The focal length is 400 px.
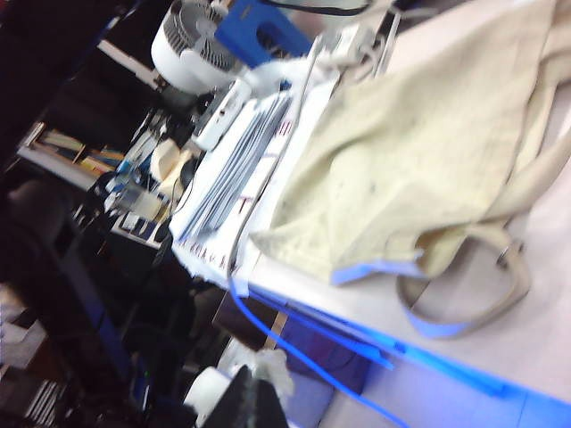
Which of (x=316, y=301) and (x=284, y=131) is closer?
(x=316, y=301)

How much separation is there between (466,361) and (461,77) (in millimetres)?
291

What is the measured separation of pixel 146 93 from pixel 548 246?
5.383 feet

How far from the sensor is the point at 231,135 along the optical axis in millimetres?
811

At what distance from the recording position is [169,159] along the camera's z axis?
1255mm

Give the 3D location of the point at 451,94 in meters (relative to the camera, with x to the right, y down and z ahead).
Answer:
(0.174, -0.129, 0.442)

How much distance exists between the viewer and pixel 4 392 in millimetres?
2790

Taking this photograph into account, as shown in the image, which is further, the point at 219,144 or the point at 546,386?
the point at 219,144

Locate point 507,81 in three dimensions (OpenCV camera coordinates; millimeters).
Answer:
(199, -121, 376)

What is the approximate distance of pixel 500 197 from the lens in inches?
12.86

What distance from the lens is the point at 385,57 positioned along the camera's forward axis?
638 millimetres

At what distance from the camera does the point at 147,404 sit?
1.671ft

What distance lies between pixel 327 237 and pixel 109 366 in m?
0.277

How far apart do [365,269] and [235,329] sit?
1.014m

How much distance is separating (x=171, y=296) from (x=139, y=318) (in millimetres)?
261

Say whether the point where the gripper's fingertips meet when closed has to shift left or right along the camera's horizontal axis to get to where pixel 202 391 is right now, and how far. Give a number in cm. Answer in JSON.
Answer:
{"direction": "left", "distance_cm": 11.6}

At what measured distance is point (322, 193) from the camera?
554mm

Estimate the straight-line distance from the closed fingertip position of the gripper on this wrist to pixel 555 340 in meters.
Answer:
0.250

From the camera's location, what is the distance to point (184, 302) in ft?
6.302

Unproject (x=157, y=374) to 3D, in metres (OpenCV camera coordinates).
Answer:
(-0.530, 0.643, 1.624)

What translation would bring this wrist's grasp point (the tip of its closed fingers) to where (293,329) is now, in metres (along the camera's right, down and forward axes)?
(0.016, 0.315, 1.127)

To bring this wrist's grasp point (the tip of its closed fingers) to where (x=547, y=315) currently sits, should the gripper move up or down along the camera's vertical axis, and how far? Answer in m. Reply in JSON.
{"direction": "down", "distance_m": 0.032}

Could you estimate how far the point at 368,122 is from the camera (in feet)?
1.624

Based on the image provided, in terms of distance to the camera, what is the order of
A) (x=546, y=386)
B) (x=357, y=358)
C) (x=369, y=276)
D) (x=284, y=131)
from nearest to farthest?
(x=546, y=386) → (x=369, y=276) → (x=284, y=131) → (x=357, y=358)

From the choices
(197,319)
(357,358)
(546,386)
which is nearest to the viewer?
(546,386)

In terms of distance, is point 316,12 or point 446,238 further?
point 316,12

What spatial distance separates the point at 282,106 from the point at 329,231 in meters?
0.384
